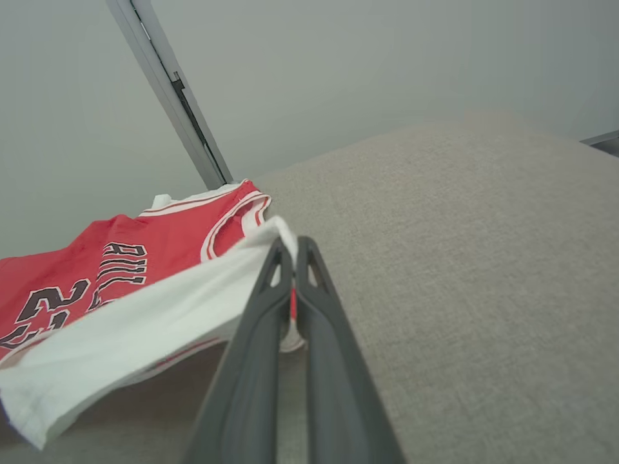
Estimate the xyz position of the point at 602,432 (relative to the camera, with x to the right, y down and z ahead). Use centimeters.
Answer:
(12.4, 8.5, 13.0)

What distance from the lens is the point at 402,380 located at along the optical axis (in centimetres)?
16.5

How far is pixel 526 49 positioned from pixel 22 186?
114.1 cm

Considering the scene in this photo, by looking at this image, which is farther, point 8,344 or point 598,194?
point 8,344

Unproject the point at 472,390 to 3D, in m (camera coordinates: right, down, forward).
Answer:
(0.079, 0.077, 0.154)

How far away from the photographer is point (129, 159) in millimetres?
675

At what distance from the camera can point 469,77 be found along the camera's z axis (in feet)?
2.216

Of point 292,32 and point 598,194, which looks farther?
point 292,32

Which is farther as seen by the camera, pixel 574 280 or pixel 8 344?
pixel 8 344

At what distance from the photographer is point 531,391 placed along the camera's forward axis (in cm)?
14.8

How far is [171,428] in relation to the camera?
0.175 meters

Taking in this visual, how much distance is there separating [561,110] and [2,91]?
1.202 meters

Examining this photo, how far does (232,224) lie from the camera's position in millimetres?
321

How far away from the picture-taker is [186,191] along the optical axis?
73.0cm

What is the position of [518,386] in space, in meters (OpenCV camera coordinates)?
(0.099, 0.074, 0.150)

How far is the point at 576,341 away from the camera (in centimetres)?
15.8

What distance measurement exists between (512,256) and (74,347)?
243 millimetres

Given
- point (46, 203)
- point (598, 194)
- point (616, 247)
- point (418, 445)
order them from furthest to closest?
point (46, 203), point (598, 194), point (616, 247), point (418, 445)

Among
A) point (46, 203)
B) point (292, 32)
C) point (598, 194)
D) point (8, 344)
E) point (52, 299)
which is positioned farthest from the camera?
point (46, 203)

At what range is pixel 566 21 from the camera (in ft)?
2.058

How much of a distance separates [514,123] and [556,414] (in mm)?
319

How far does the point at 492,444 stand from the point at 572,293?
9.7cm

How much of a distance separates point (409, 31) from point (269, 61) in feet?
0.924
